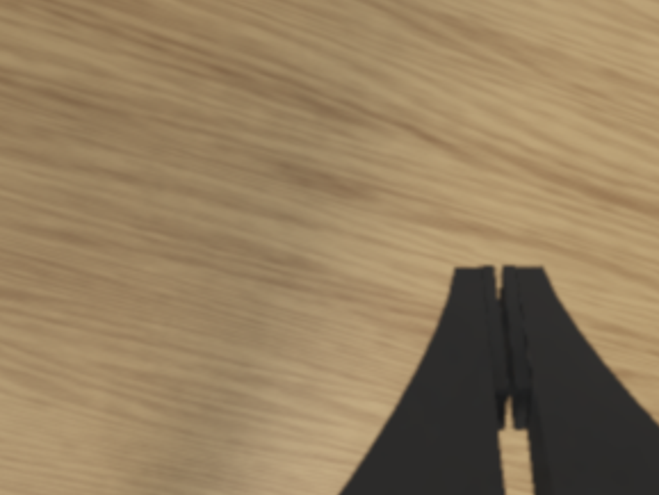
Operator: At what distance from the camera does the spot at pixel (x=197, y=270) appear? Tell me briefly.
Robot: Estimated at 34.8 cm.
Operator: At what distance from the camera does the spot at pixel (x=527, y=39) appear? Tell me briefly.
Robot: Estimated at 28.2 cm.
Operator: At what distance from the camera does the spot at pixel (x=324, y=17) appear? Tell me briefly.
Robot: Estimated at 28.4 cm.
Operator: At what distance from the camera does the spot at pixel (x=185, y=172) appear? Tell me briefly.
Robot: Estimated at 32.3 cm.
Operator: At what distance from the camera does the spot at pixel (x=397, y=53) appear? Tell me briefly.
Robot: Estimated at 28.9 cm.
